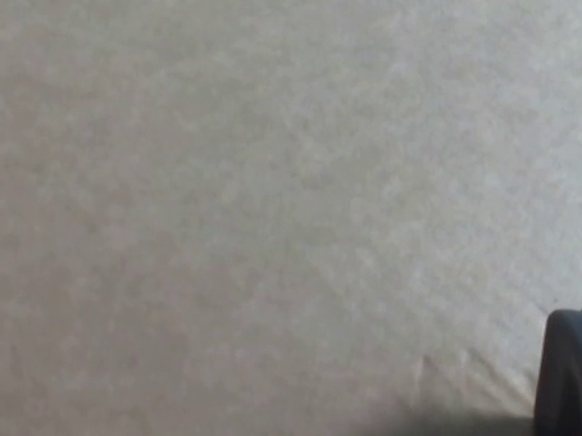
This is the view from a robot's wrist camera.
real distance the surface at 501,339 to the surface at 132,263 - 63 mm
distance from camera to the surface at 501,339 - 130 mm
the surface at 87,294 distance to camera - 125 mm
